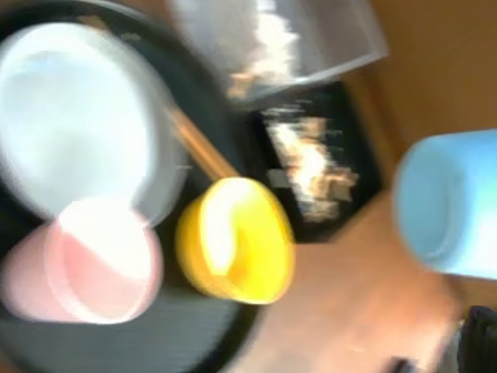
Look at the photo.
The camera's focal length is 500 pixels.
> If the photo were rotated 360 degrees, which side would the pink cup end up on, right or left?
left
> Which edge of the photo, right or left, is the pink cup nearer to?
left
